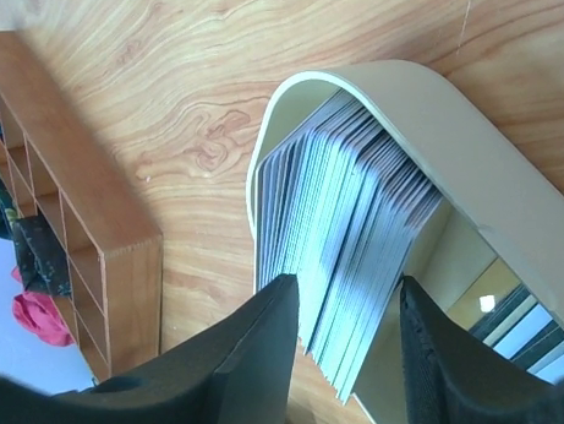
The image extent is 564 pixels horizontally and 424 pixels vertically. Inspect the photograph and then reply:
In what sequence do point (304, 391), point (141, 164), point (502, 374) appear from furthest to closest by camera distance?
point (141, 164) → point (304, 391) → point (502, 374)

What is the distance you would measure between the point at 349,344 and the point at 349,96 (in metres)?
0.074

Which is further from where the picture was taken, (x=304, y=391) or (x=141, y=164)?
(x=141, y=164)

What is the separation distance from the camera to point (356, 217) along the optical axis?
14.1 cm

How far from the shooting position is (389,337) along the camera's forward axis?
0.640 ft

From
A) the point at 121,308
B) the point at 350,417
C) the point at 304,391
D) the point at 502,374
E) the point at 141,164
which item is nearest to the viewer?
the point at 502,374

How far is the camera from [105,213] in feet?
1.490

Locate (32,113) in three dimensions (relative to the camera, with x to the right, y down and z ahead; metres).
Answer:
(-0.229, -0.092, 0.532)

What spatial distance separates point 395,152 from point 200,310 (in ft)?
1.072

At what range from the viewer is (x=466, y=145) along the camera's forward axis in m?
0.139

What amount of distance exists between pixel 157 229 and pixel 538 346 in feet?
1.132

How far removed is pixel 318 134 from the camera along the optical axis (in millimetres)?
143

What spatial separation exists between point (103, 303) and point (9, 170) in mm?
299

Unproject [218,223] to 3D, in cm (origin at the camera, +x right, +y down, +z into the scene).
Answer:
(-4.0, 0.8, 35.4)

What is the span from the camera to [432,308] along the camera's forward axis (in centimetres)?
11.1

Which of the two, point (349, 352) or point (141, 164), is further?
point (141, 164)

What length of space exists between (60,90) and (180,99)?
10.64 inches

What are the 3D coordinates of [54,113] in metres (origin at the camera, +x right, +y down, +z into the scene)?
(-0.211, -0.093, 0.535)

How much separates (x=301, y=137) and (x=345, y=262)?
3.7cm

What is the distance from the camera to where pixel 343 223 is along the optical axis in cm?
14.5

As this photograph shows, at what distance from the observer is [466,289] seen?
18.2 centimetres

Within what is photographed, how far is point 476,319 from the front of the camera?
18.1 centimetres

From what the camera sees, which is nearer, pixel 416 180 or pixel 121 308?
pixel 416 180
